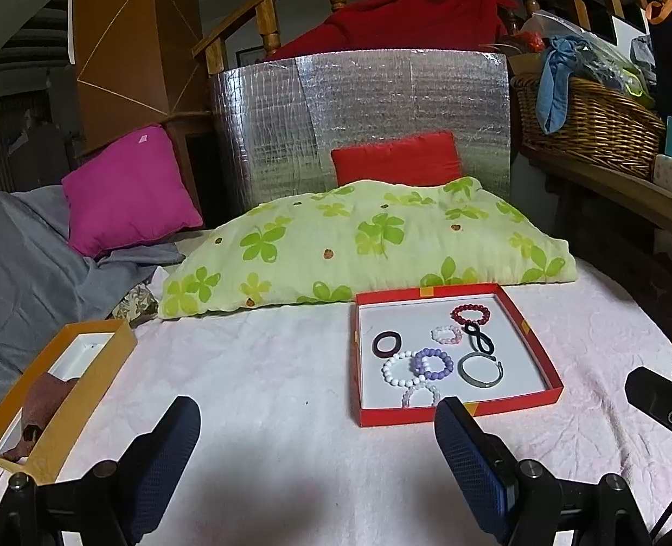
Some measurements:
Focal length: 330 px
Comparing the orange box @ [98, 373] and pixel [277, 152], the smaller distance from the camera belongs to the orange box @ [98, 373].
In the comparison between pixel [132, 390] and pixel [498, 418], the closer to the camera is pixel [498, 418].
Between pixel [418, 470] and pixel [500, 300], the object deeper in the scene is pixel [500, 300].
